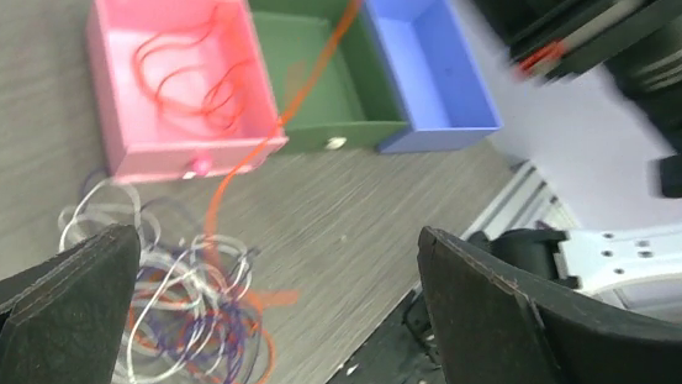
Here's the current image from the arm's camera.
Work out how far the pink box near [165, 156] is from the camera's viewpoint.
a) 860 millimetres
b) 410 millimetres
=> b)
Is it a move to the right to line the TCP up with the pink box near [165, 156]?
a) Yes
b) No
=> b)
